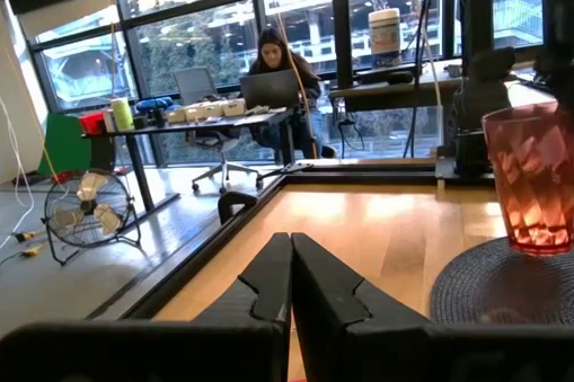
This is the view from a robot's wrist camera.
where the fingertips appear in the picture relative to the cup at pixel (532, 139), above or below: below
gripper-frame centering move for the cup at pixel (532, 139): right 11.0 inches, then down 1.1 inches
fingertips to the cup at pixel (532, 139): 15.6 inches
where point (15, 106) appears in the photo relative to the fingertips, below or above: above
